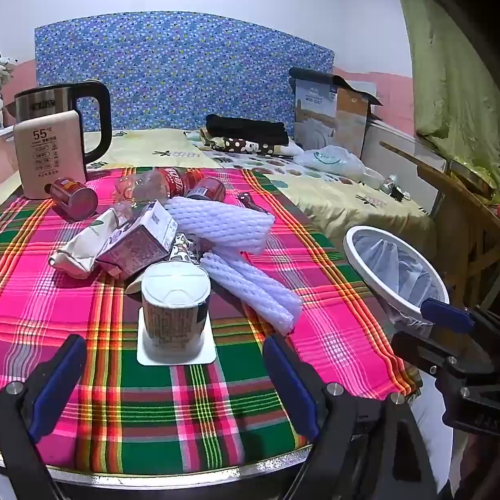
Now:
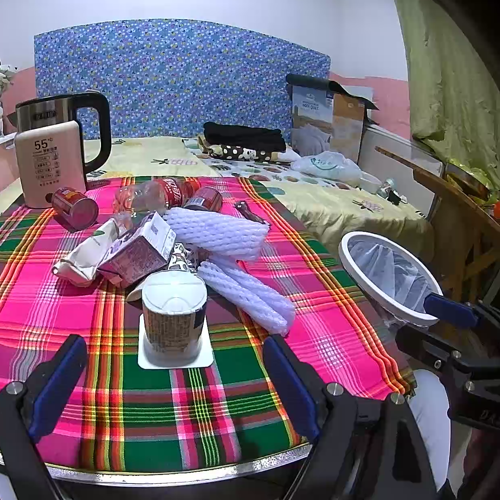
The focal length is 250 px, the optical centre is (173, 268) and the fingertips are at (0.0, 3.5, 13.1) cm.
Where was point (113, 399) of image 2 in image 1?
[110, 397]
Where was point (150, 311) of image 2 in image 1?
[149, 305]
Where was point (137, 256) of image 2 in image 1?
[137, 247]
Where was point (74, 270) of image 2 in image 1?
[71, 261]
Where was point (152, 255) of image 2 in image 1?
[153, 245]
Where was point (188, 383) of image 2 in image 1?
[189, 380]
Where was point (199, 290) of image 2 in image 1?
[202, 282]
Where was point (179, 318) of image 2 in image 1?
[180, 312]
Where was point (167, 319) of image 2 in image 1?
[168, 312]
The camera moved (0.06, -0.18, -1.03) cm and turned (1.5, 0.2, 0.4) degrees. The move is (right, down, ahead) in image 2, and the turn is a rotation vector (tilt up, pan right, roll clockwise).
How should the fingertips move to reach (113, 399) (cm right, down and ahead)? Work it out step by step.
Same point in image 1: (110, 397)
Lens distortion: too large to triangulate
Estimated depth ≈ 16.0 cm
Right of the camera ≈ -4.4 cm
Down from the camera ≈ 9.5 cm
From the fingertips = (right, down, depth) − fingertips = (-4.4, 9.5, 16.0) − (0.0, 3.5, 13.1) = (-4.4, 6.0, 2.9) cm
Is that point where the fingertips would close? no
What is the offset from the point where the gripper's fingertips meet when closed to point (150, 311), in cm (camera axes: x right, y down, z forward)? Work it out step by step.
Same point in image 1: (149, 305)
Lens distortion: small
Without the rotation = (149, 305) rotated by (-1.5, -0.2, -0.4) degrees = (148, 312)
Shift in x = 148 − 150 = -2 px, too small to triangulate
Estimated depth ≈ 16.2 cm
Right of the camera = (x − centre x) × depth ÷ focal length = (150 − 173) × 16.2 ÷ 250 = -1.5 cm
Down from the camera = (y − centre y) × depth ÷ focal length = (311 − 268) × 16.2 ÷ 250 = 2.8 cm
From the fingertips = (right, down, depth) − fingertips = (-1.5, 2.8, 16.2) − (0.0, 3.5, 13.1) = (-1.5, -0.7, 3.1) cm
Is that point where the fingertips would close? no
